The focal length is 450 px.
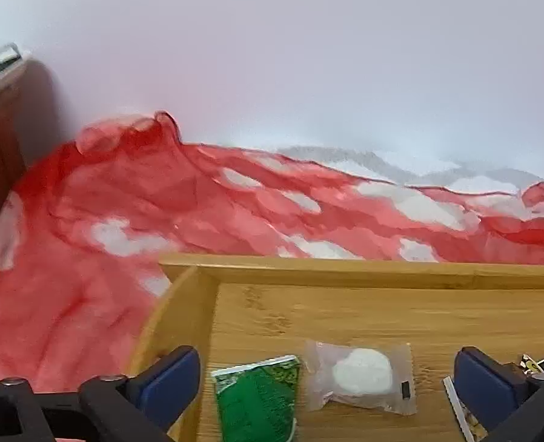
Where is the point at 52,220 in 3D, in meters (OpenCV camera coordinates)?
(-0.216, -0.003, 0.405)

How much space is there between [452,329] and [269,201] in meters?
0.198

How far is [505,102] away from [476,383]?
0.476 metres

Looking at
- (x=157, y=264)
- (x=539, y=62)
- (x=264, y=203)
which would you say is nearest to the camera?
(x=157, y=264)

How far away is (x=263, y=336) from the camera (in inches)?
10.91

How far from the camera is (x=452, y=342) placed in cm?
26.9

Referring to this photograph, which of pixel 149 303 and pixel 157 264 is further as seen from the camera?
pixel 157 264

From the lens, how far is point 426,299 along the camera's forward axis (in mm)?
299

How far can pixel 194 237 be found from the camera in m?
0.365

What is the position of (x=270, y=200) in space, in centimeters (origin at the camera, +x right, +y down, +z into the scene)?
(-0.2, -1.8, 40.8)

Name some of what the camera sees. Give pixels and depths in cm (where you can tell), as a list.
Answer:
- green packet (257, 415): 20.9 cm
- clear wrapper (360, 375)
- wooden tray (394, 272): 30.0 cm

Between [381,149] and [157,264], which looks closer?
[157,264]

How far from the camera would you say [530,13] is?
41.7 centimetres

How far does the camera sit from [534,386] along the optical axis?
9.0 cm

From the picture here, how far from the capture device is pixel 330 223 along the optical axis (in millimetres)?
383

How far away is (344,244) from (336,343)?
10.7cm

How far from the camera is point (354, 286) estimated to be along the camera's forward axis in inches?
12.09

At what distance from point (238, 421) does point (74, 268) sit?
208 millimetres
